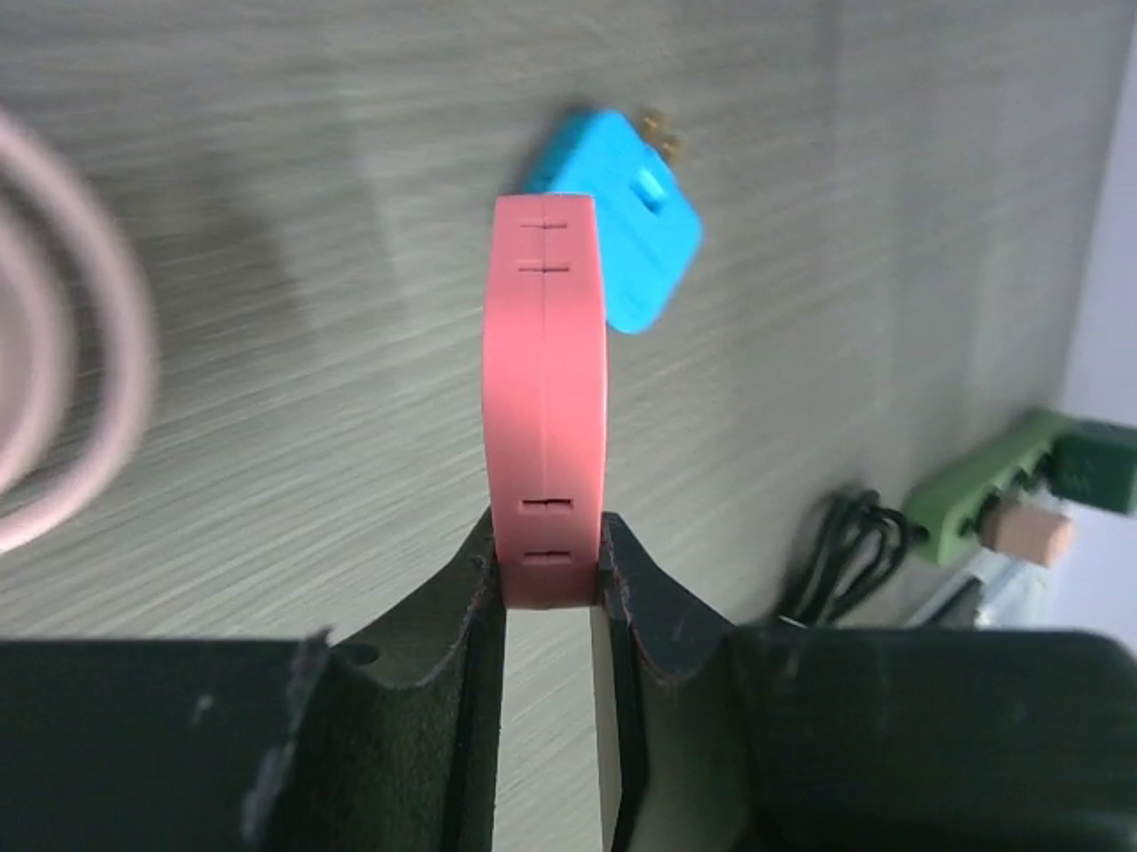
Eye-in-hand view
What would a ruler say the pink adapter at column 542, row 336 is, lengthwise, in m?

0.068

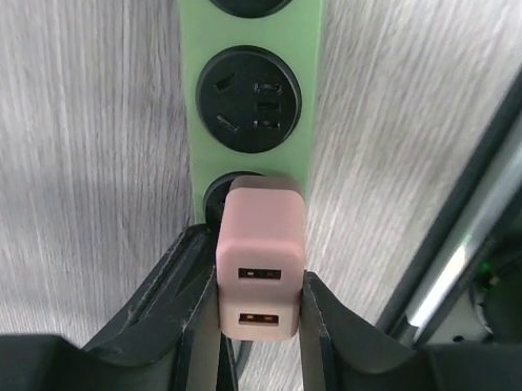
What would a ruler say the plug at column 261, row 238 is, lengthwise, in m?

0.058

